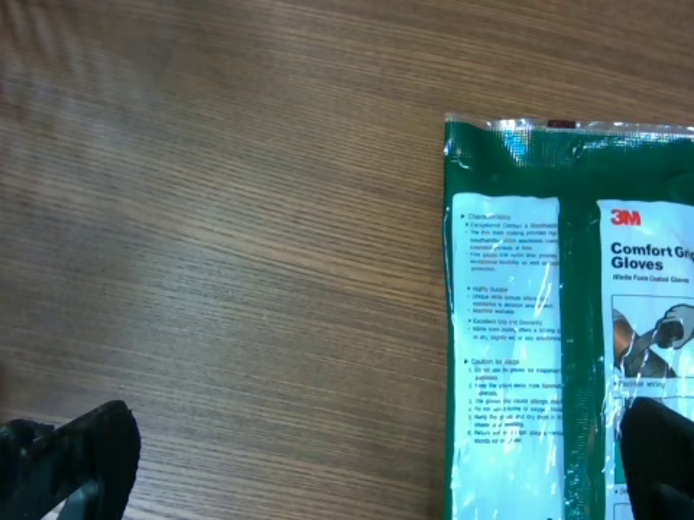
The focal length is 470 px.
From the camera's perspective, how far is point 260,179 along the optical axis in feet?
0.794

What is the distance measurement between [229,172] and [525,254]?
0.153 metres

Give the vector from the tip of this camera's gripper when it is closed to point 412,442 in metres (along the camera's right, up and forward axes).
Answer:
(0.025, -0.054, 0.129)

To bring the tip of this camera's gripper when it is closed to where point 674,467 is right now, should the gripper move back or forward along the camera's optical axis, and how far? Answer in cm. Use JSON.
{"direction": "back", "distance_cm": 2.2}

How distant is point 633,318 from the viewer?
212 mm

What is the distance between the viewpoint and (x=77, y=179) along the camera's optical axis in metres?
0.245

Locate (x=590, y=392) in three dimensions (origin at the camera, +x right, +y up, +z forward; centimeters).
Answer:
(11.3, -6.1, 20.8)

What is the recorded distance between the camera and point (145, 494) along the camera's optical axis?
0.736ft

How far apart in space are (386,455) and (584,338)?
0.358ft

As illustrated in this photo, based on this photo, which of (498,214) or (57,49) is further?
(57,49)

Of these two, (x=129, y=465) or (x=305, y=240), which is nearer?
(x=129, y=465)

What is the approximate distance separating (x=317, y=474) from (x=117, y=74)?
22.5 centimetres

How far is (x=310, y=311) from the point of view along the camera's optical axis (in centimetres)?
23.3

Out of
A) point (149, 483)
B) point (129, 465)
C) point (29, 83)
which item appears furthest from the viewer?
point (29, 83)

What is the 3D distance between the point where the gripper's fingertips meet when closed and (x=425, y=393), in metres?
0.139

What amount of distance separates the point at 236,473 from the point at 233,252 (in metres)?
0.105

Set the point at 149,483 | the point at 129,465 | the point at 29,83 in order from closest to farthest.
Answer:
the point at 129,465, the point at 149,483, the point at 29,83

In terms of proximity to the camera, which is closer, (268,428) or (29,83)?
(268,428)

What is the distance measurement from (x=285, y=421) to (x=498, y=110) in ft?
0.629

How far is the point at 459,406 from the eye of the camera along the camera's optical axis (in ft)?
0.693

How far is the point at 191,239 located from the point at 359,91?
11.4cm

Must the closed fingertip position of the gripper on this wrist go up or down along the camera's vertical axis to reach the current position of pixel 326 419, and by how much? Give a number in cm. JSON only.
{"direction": "down", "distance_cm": 4.3}

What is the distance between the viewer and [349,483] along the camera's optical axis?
0.222m

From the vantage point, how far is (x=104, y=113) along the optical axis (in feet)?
0.816

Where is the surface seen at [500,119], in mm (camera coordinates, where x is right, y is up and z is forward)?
(82, 75, 243)

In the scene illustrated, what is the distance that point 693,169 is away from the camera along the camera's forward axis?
23.4cm

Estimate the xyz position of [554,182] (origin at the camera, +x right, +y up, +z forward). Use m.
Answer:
(0.105, 0.039, 0.230)
